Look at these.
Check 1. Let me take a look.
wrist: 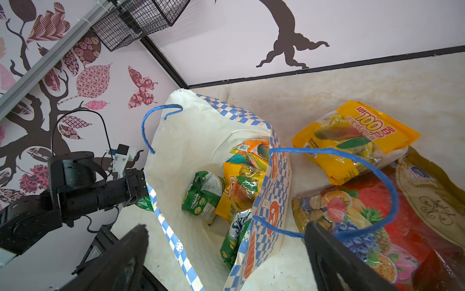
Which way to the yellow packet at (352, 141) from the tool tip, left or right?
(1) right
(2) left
1
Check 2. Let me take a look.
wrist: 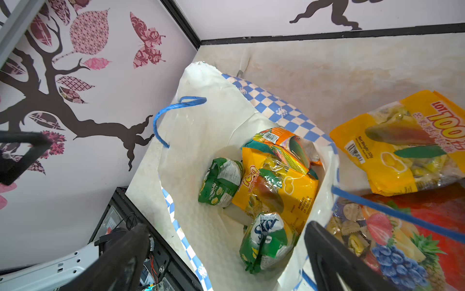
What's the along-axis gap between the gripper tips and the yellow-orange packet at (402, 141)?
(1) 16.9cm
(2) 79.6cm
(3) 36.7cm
1
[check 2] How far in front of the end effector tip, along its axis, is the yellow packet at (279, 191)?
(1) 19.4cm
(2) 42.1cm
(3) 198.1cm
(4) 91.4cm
1
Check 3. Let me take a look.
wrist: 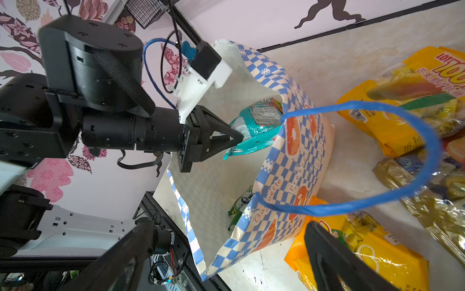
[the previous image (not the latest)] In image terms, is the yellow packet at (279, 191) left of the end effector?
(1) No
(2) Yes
1
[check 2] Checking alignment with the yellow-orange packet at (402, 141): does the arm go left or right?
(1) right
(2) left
1
